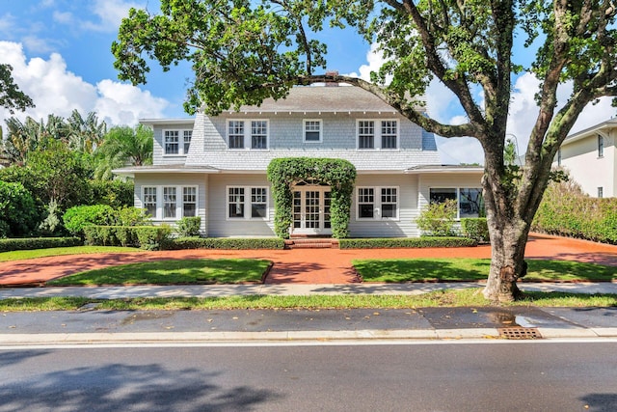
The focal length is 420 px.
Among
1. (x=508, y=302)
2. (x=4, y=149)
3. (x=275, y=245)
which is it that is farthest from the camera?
(x=4, y=149)

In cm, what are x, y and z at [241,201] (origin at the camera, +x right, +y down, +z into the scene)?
(-352, -25, 2217)

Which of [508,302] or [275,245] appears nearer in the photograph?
[508,302]

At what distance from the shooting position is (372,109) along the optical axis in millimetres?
21953

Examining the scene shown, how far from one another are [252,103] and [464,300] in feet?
22.5

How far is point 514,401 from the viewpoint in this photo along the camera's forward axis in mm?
4434

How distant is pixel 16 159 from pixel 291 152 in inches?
1679

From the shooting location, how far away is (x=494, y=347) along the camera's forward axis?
6230 millimetres

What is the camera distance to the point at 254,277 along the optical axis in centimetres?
1183

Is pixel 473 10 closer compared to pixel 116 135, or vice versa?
pixel 473 10

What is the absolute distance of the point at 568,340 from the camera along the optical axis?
661cm

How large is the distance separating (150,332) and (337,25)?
8749 mm

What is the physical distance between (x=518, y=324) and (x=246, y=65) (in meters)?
7.76

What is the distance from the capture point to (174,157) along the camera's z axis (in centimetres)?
2391

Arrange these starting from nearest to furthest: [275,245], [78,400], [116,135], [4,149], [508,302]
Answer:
[78,400] → [508,302] → [275,245] → [116,135] → [4,149]

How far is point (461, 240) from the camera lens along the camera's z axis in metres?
19.6

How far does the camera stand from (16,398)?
454 centimetres

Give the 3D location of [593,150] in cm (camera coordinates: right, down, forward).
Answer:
(1752, -344, 2597)

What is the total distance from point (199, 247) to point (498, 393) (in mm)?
16339

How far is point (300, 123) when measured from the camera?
73.2 feet

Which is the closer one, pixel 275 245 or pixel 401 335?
pixel 401 335

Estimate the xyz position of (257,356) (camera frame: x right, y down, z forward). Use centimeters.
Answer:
(-71, 211, 591)

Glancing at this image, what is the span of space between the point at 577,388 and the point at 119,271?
38.0 ft
